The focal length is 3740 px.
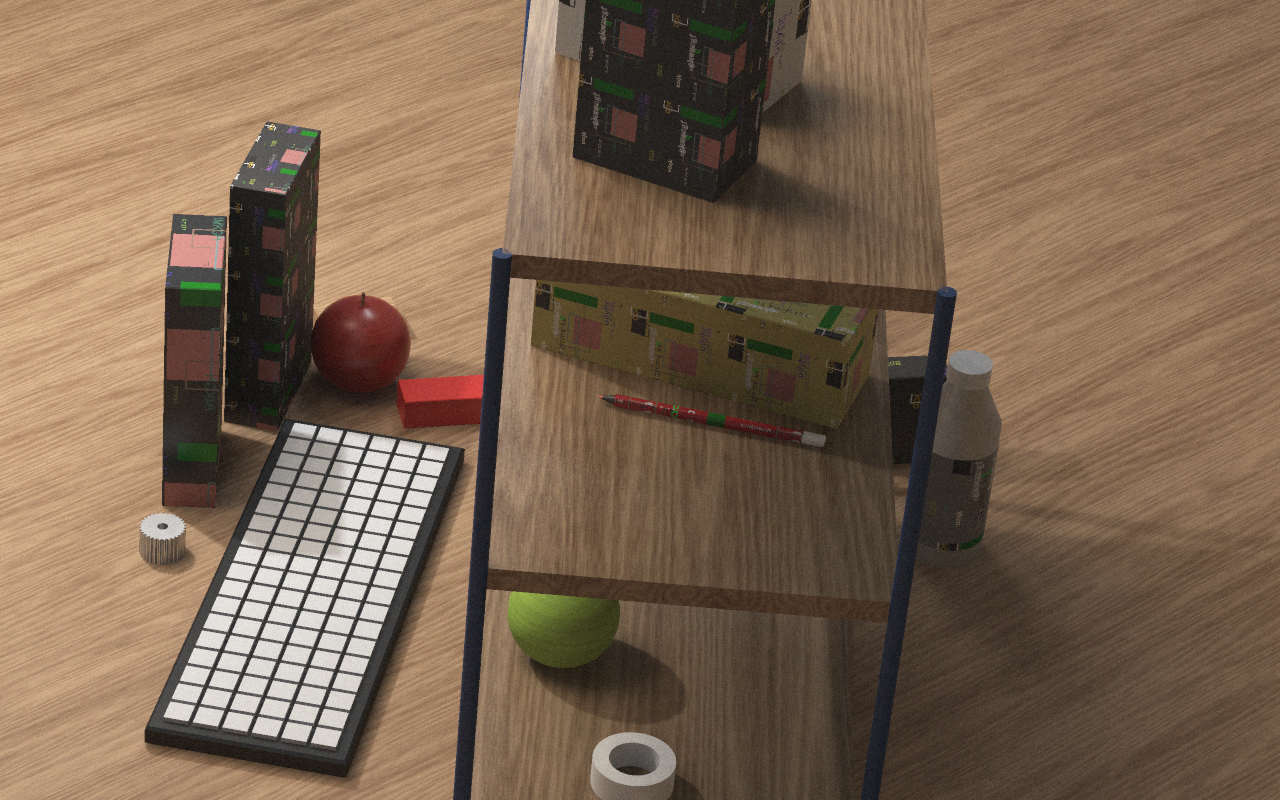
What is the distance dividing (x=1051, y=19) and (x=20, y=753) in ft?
4.312

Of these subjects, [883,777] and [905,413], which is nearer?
[883,777]

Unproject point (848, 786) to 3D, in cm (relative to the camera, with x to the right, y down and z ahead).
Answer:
(13.1, 24.3, 235.0)

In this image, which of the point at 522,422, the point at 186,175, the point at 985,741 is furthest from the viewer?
the point at 186,175

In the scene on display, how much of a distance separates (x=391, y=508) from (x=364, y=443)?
0.079 metres

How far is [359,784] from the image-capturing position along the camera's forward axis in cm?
233.6

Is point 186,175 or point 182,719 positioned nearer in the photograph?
point 182,719

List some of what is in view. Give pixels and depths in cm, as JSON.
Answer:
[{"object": "block", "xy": [440, 401], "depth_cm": 265.5}, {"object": "box", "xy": [193, 360], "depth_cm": 249.5}]

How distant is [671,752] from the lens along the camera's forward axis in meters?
2.333

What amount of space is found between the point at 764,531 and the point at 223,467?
21.32 inches

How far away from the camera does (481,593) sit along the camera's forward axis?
2.156m

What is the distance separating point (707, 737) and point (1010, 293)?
63.2cm

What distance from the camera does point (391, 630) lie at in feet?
8.021

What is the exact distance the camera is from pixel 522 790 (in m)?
2.321

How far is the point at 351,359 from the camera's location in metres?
2.655

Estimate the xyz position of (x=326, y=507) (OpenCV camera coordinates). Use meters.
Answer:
(-0.214, 0.073, 2.547)

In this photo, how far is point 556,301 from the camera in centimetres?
232.3

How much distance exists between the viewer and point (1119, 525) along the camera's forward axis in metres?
2.637
